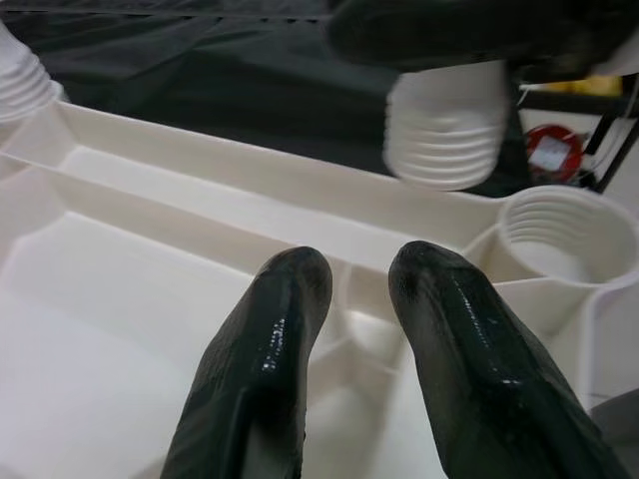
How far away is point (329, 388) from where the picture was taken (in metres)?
0.135

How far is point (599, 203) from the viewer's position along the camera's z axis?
159mm

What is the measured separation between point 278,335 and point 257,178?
15.8 centimetres

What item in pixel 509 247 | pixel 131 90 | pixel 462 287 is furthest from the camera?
pixel 131 90

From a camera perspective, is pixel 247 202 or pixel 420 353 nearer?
pixel 420 353

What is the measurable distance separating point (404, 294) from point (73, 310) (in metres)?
0.159

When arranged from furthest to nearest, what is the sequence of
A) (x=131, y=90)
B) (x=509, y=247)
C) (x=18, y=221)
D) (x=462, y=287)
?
(x=131, y=90) → (x=18, y=221) → (x=509, y=247) → (x=462, y=287)

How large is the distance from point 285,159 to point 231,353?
149mm

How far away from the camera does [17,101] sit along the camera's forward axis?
242mm

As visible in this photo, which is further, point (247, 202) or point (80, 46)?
point (80, 46)

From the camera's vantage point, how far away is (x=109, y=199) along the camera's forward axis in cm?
20.9

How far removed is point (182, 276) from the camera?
7.39 inches

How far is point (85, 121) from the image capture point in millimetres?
246

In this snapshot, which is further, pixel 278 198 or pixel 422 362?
pixel 278 198

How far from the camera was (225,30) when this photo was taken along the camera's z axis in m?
0.405

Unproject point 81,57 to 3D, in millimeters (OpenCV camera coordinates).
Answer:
(-230, -166, 378)

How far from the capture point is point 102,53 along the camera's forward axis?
0.381m

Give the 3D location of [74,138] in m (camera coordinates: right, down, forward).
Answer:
(-0.160, -0.061, 0.256)

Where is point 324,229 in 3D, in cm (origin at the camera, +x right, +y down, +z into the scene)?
(-0.1, -0.3, 19.7)

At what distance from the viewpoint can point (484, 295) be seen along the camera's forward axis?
2.70 inches

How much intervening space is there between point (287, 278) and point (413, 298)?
26 mm

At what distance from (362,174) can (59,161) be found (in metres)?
0.190

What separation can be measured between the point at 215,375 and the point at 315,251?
45mm
